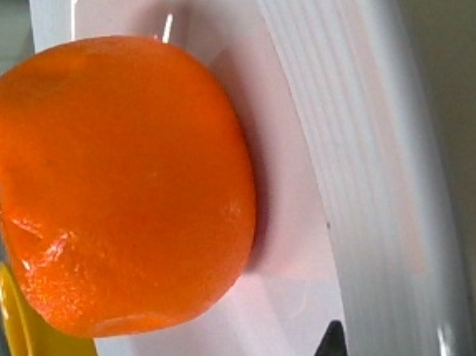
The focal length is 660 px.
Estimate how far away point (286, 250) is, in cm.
16.2
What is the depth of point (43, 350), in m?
0.335
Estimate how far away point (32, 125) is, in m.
0.133
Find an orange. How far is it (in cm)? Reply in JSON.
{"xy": [120, 171], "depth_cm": 13.3}
